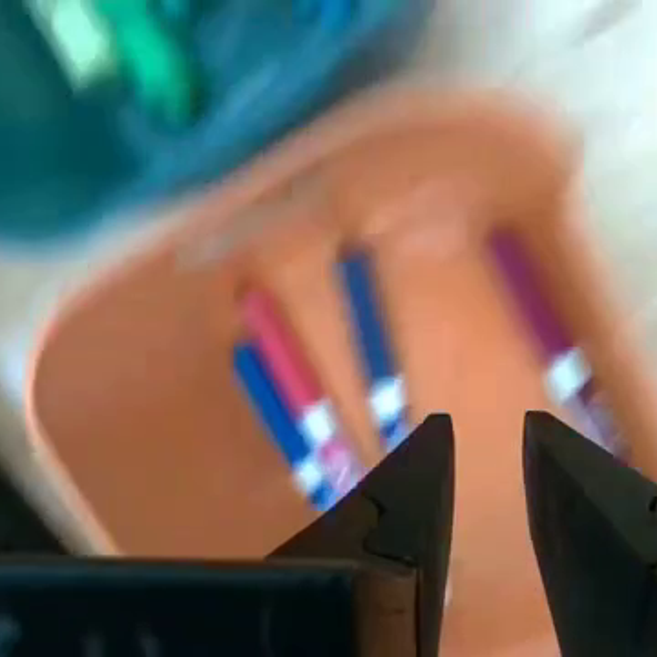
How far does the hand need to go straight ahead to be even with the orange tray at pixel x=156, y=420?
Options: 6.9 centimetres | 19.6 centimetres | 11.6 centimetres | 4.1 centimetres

6.9 centimetres

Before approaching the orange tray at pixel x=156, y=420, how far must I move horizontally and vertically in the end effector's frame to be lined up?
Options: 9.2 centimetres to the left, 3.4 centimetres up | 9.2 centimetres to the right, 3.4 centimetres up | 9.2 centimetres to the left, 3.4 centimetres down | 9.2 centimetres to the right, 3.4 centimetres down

9.2 centimetres to the left, 3.4 centimetres down

